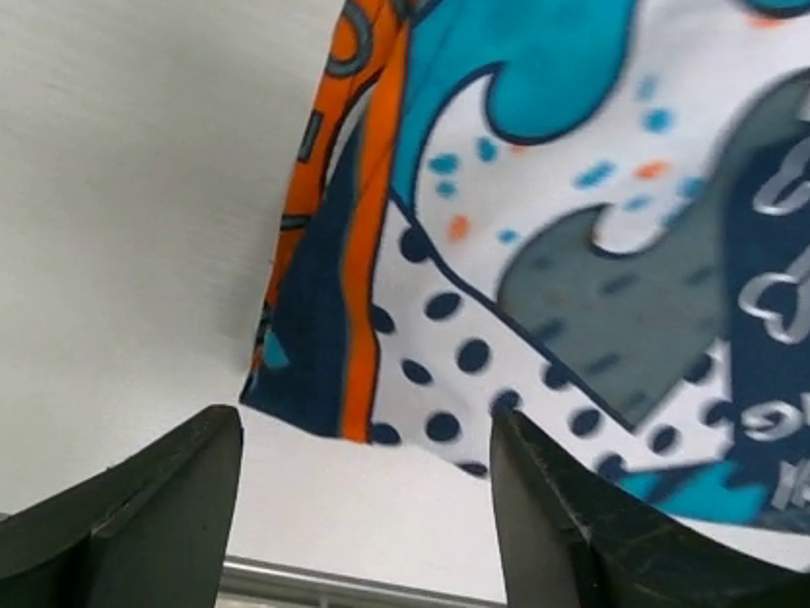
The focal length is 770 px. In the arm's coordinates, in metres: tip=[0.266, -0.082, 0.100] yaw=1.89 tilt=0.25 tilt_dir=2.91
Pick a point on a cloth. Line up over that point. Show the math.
Cloth: at (661, 175)
Where the gripper would land: (334, 227)
Error right in the image: about 0.087 m
Error up in the image: about 0.014 m
Image right, in the arm's axes = (cos(yaw), sin(yaw)) = (cos(1.89), sin(1.89)) = (-0.314, 0.949)
Image up, in the arm's axes = (-sin(yaw), cos(yaw)) = (-0.949, -0.314)
Move = error right * image right + error up * image up = 0.087 * (-0.314, 0.949) + 0.014 * (-0.949, -0.314) = (-0.041, 0.078) m
New position = tip + move = (0.266, -0.082) + (-0.041, 0.078) = (0.225, -0.004) m
Length of the move = sqrt((-0.041)^2 + 0.078^2) = 0.088 m
Lined up before moving (within 0.02 m)? 0.088 >= 0.02, so no
